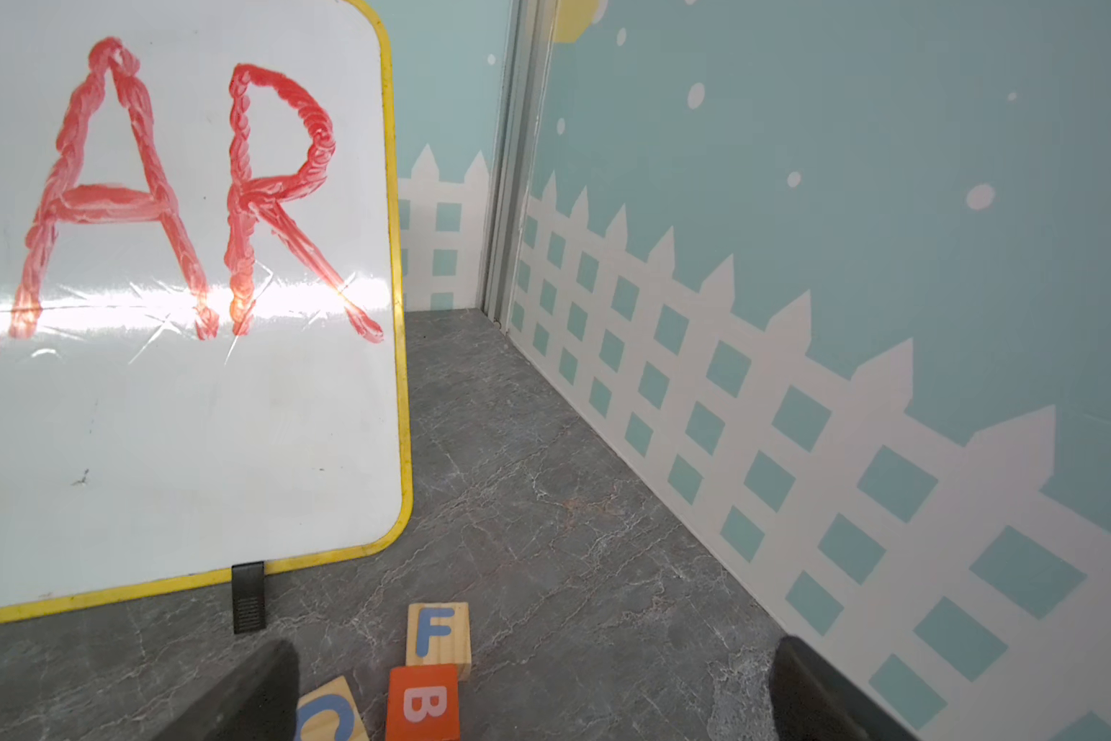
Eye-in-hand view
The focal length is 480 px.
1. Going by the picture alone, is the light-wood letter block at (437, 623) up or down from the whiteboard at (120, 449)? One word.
down
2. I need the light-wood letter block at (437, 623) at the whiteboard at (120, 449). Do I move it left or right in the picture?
left
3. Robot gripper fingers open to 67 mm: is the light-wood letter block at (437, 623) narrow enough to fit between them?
yes
